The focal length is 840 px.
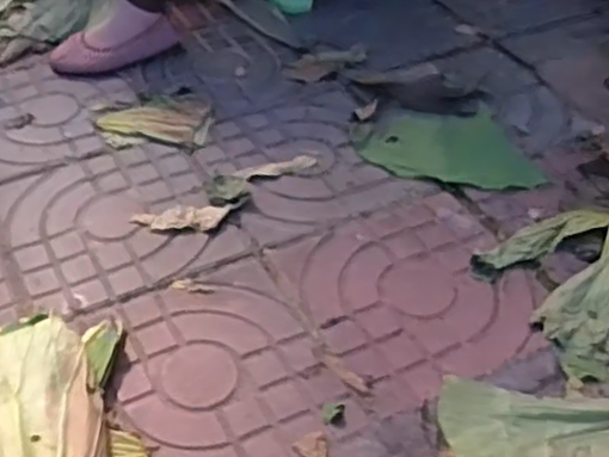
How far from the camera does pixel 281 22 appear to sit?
158.5 cm

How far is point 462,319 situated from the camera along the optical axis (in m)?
1.05

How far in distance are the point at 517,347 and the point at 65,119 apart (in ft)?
2.50

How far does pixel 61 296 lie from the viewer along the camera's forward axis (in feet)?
3.40

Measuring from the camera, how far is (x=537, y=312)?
1.05 meters

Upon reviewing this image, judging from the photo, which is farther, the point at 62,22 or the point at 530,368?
the point at 62,22

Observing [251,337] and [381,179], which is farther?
[381,179]

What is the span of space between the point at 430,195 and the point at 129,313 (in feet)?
1.53

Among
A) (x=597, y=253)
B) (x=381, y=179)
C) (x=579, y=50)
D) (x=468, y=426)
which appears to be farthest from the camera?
(x=579, y=50)

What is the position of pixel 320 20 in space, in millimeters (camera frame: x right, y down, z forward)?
(29, -394, 1590)

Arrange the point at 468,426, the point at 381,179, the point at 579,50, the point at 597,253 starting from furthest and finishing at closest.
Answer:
the point at 579,50 → the point at 381,179 → the point at 597,253 → the point at 468,426

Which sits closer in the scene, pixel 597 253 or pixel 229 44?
pixel 597 253

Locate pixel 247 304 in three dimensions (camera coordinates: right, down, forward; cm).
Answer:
(-7.2, 9.6, 105.1)

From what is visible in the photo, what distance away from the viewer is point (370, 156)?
49.79 inches

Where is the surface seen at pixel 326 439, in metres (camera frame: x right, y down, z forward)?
(0.023, 0.228, 0.911)

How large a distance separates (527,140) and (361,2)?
1.651ft

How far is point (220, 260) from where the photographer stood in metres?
1.10

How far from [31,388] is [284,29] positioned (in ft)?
3.00

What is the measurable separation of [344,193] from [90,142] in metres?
0.40

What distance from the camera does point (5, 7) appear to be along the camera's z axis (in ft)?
4.83

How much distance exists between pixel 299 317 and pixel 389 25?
75.9 cm

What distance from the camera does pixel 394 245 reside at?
114.2 cm

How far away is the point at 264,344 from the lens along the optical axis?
1.01 metres
